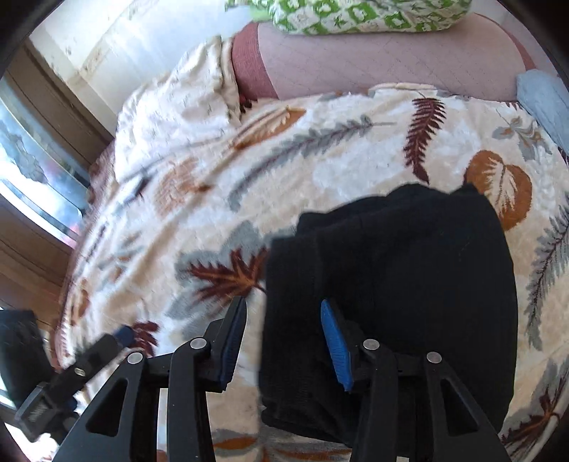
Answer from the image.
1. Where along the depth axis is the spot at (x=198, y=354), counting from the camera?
approx. 7.6 cm
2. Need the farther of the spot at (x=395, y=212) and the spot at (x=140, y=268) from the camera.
the spot at (x=140, y=268)
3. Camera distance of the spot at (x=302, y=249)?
approx. 15.1 cm
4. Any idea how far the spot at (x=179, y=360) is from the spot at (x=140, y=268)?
approx. 25.4 cm
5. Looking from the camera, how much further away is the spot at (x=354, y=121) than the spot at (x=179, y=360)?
approx. 20.4 cm
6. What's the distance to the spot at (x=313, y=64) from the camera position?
approx. 31.7 cm
